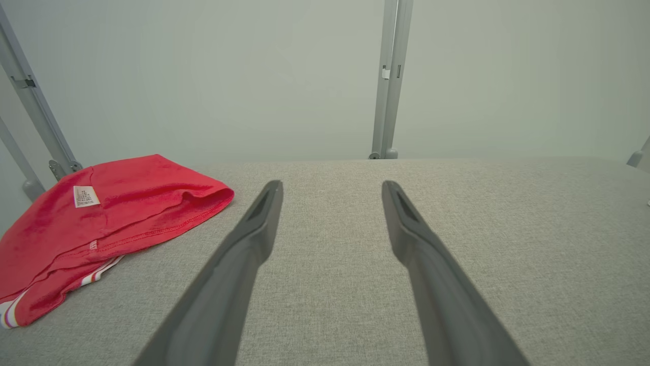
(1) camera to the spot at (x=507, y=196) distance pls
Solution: The camera sees the spot at (x=507, y=196) at a depth of 37 cm.
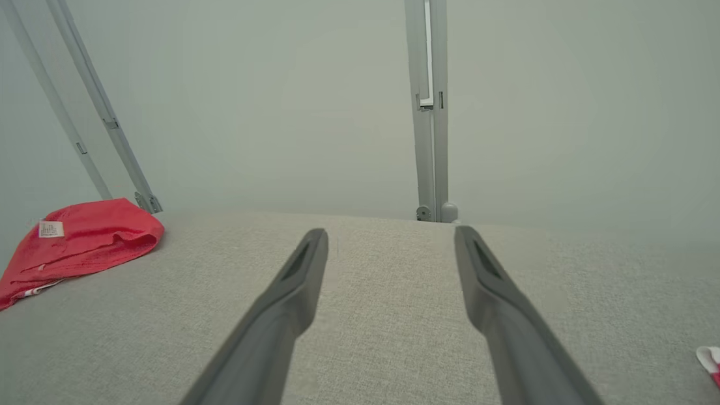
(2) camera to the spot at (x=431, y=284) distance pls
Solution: The camera sees the spot at (x=431, y=284) at a depth of 34 cm.
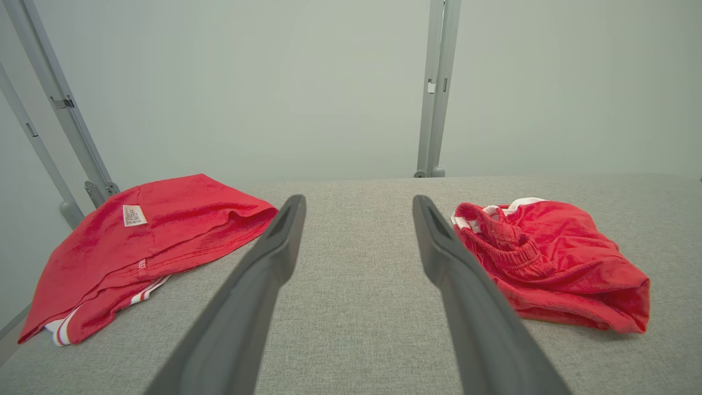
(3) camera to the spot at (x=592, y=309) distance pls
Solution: The camera sees the spot at (x=592, y=309) at a depth of 22 cm.
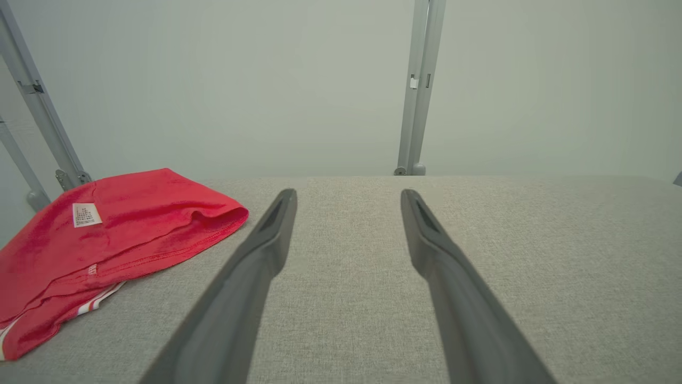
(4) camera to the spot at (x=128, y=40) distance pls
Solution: The camera sees the spot at (x=128, y=40) at a depth of 60 cm.
